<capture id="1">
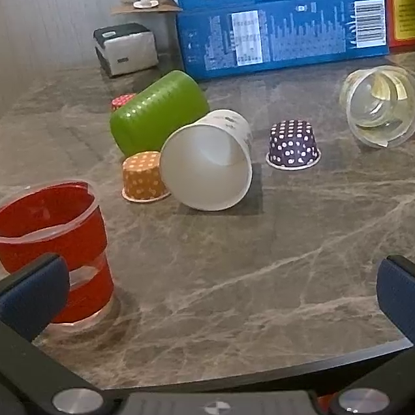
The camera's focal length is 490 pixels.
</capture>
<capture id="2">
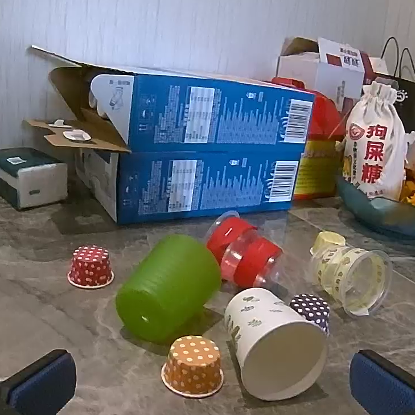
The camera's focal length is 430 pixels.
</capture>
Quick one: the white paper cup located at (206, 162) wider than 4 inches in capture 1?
no
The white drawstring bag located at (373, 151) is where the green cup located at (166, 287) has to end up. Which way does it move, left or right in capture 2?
right
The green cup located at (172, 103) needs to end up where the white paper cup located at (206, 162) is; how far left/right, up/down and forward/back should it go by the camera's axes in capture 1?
right 1.4 inches; down 2.0 inches; back 3.8 inches
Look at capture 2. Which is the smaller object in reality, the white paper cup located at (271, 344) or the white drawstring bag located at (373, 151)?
the white paper cup
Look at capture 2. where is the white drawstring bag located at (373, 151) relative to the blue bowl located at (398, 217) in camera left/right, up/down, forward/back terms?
left 1.5 inches; up 4.1 inches; forward 0.2 inches
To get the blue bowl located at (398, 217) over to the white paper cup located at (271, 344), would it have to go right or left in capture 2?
left
